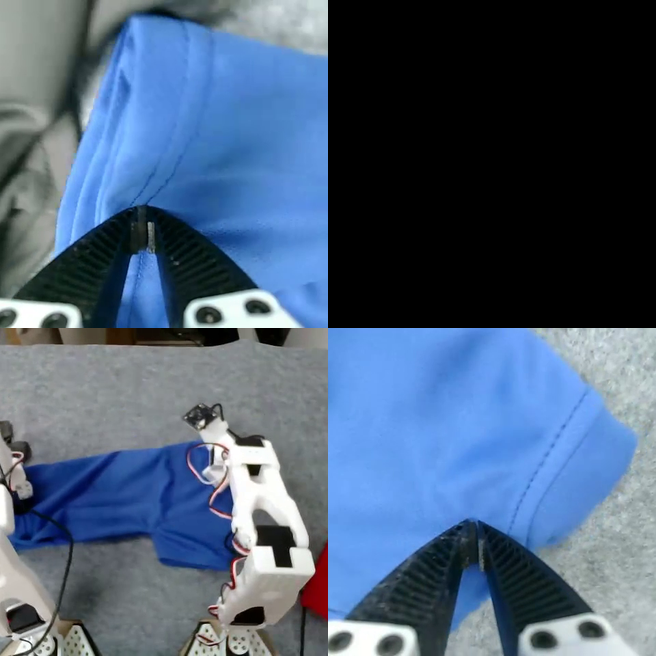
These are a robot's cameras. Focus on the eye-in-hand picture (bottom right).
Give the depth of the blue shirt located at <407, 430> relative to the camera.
It's roughly 11.6 centimetres from the lens.
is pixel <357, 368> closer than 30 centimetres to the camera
Yep
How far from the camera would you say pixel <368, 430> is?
11.5 centimetres from the camera.
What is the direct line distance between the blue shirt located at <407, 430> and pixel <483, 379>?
Best guess: 3.4 centimetres.
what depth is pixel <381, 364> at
About 10.8 centimetres from the camera.
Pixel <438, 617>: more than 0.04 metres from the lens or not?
Yep
